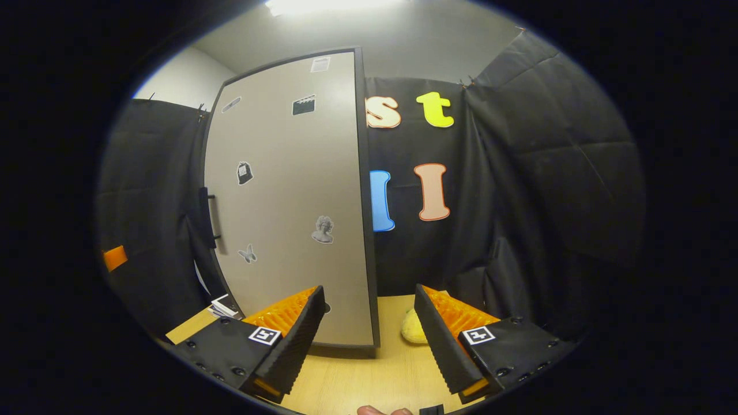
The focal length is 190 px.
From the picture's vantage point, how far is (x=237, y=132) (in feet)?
0.937

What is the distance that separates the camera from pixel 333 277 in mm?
328

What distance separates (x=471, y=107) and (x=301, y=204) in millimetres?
1103

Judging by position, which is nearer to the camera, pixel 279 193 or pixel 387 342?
pixel 279 193

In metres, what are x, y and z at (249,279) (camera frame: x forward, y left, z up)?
(0.337, 0.282, -0.180)

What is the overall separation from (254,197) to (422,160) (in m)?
0.861

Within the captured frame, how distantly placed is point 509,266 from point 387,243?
0.696 metres

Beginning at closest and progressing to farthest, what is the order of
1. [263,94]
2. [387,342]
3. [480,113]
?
[263,94] → [387,342] → [480,113]

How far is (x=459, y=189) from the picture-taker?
909 millimetres

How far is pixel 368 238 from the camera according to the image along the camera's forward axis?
1.038 feet

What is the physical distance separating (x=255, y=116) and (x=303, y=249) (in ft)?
1.092

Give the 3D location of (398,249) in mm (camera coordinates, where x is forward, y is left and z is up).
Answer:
(1027, -158, -246)

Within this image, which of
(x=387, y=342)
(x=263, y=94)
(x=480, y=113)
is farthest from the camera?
(x=480, y=113)

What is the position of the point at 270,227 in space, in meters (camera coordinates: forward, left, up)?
(0.317, 0.191, -0.034)

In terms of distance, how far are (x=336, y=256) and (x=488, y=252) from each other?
0.917 metres

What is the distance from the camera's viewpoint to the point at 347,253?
0.322 meters

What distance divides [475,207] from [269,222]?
0.945 metres

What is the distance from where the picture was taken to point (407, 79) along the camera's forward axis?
0.885m

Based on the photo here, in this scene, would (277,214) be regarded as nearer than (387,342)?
Yes

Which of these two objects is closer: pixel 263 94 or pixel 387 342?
pixel 263 94

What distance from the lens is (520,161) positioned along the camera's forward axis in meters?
0.593

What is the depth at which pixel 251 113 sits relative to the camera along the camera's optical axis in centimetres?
28.1

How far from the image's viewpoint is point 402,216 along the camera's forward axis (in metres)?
1.010
